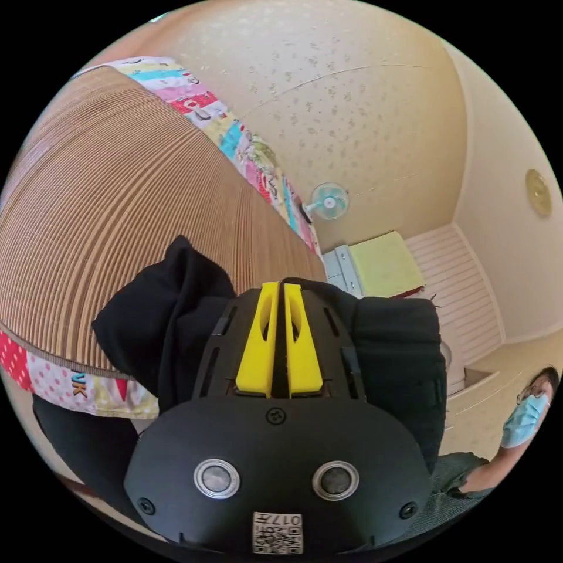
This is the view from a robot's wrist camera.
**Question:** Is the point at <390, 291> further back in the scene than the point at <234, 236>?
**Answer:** Yes

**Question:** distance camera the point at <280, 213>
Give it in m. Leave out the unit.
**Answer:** 1.17

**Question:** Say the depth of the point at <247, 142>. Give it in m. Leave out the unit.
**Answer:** 1.06

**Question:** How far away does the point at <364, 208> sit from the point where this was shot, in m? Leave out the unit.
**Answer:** 2.23

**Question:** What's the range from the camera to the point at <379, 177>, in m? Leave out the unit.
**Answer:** 1.74

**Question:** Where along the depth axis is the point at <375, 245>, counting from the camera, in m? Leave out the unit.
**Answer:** 2.75

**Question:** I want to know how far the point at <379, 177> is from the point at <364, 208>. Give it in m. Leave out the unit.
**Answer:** 0.56

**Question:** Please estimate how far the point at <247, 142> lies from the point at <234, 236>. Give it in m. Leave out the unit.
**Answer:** 1.14

